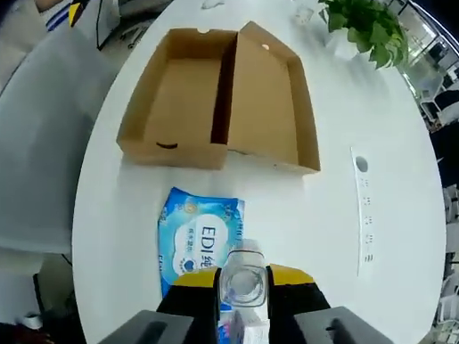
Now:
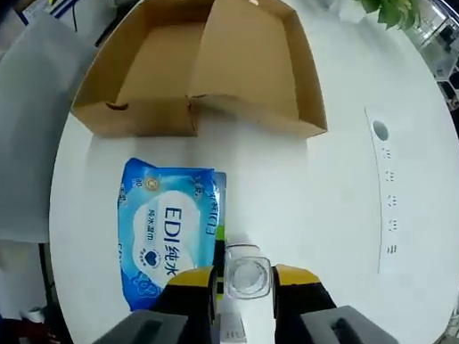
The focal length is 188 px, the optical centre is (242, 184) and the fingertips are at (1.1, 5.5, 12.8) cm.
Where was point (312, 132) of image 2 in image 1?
[308, 172]
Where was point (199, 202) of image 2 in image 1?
[228, 223]
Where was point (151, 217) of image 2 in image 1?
[190, 234]
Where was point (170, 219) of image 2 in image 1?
[206, 235]
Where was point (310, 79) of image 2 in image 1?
[309, 127]
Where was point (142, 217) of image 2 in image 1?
[182, 233]
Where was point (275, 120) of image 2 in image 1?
[285, 166]
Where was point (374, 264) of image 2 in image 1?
[354, 269]
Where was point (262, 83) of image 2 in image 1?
[273, 132]
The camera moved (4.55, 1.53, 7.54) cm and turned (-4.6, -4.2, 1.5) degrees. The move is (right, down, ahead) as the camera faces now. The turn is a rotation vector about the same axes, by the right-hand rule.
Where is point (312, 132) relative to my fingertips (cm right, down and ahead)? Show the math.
Match in image 1: (308, 172)
Lens distortion: too large to triangulate
Depth ≈ 21.1 cm
Right of the camera ≈ 8.6 cm
Down from the camera ≈ -6.3 cm
From the fingertips = (right, down, depth) − fingertips = (8.6, -6.3, 21.1) − (1.1, 5.5, 12.8) = (7.5, -11.8, 8.3) cm
Would closing now pinch that exact spot? no
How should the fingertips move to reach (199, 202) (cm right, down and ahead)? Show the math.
Match in image 1: (228, 223)
Lens distortion: small
With the camera's turn undone = (228, 223) rotated by (4.6, 4.2, -1.5) degrees = (243, 208)
Disparity in x = 243 − 199 = 44 px
Pixels from centre = 243 − 242 = 1 px
Depth = (focal length × move right − pixels from centre × move ahead) ÷ disparity = (188 × 4.55 − 1 × 7.54) ÷ 44 = (855.4 − 7.54) ÷ 44 = 847.86 ÷ 44 = 19.3 cm
Right of the camera = (x − centre x) × depth ÷ focal length = (199 − 242) × 19.3 ÷ 188 = -4.4 cm
Down from the camera = (y − centre y) × depth ÷ focal length = (202 − 184) × 19.3 ÷ 188 = 1.8 cm
From the fingertips = (right, down, depth) − fingertips = (-4.4, 1.8, 19.3) − (1.1, 5.5, 12.8) = (-5.5, -3.7, 6.5) cm
Would closing now pinch that exact spot? no
